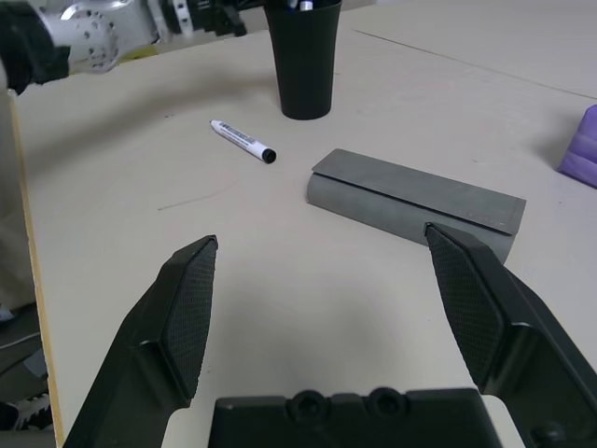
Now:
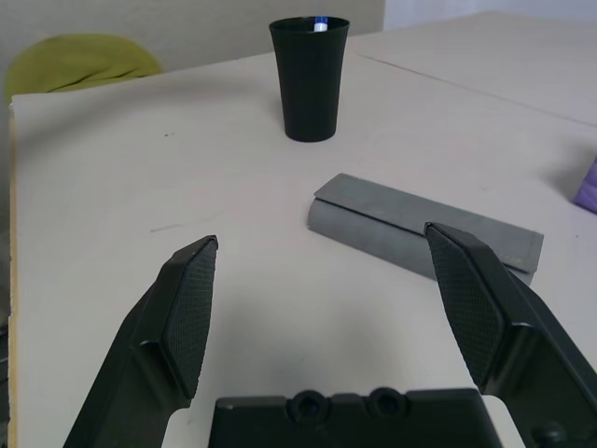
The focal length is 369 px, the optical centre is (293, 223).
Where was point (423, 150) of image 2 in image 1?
[415, 125]
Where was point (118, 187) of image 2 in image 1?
[124, 169]
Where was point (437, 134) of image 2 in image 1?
[429, 109]
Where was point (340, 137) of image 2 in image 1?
[336, 113]
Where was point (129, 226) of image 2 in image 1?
[138, 206]
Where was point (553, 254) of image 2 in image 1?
[536, 218]
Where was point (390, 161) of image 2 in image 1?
[384, 137]
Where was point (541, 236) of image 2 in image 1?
[524, 201]
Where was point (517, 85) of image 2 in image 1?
[509, 57]
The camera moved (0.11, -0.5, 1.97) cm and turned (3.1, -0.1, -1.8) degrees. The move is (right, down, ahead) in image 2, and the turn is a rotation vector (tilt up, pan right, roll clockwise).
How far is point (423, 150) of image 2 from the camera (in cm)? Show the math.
Match in image 1: (415, 125)
Lens distortion: small
Corrected for the turn = (415, 125) rotated by (-3.1, 0.1, 1.8) degrees = (417, 150)
Shift in x = 417 - 423 = -6 px, too small to triangulate
Depth by eye ≈ 40.7 cm
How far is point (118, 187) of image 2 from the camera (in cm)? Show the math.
Match in image 1: (124, 169)
Lens distortion: small
Corrected for the turn = (124, 169) rotated by (-3.1, 0.1, 1.8) degrees = (127, 184)
Shift in x = 127 - 118 = 9 px, too small to triangulate
Depth by eye ≈ 36.6 cm
